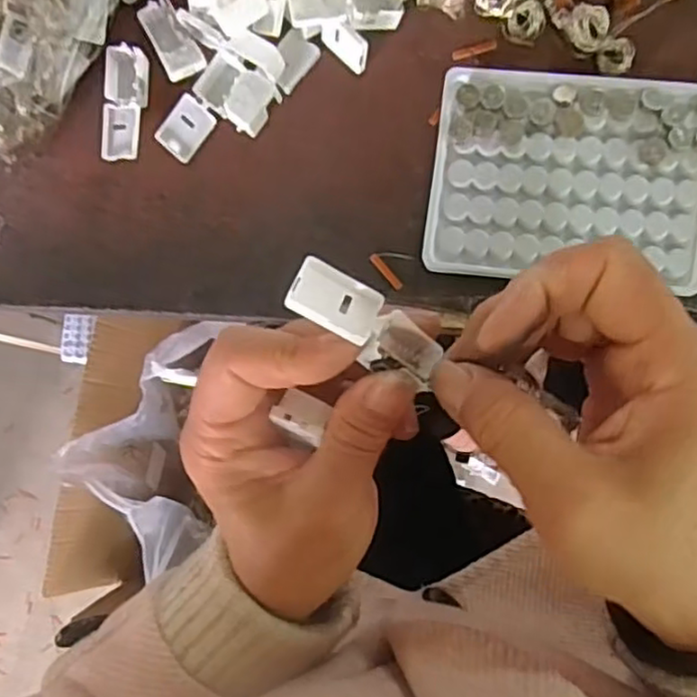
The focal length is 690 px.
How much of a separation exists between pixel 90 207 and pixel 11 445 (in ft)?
2.966

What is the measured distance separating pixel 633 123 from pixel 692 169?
0.113 ft

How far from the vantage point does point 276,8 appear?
14.07 inches

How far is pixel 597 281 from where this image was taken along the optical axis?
0.191 metres

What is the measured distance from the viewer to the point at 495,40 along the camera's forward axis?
14.18 inches

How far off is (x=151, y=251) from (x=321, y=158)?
101 mm

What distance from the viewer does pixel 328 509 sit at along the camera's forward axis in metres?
0.224

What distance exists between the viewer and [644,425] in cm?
18.5

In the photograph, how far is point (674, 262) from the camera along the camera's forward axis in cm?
32.2

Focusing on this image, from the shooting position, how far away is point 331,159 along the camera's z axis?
0.370 metres

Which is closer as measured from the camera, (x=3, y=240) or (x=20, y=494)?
(x=3, y=240)

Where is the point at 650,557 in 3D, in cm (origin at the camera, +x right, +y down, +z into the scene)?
(8.4, 5.8, 18.1)

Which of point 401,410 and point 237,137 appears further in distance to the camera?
point 237,137

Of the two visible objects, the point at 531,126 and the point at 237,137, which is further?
the point at 237,137

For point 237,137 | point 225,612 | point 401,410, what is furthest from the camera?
point 237,137

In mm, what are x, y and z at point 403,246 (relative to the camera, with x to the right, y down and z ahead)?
(29, -50, 359)

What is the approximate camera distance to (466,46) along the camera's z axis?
0.362m

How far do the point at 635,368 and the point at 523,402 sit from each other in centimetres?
3.2

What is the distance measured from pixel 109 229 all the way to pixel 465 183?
0.611 ft

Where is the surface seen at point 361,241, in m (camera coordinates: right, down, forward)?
(0.008, -0.052, 0.361)

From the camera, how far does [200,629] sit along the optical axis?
26.4cm

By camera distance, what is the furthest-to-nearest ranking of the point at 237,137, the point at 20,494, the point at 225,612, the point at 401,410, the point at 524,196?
the point at 20,494 > the point at 237,137 > the point at 524,196 > the point at 225,612 > the point at 401,410

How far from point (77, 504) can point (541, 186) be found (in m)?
0.653
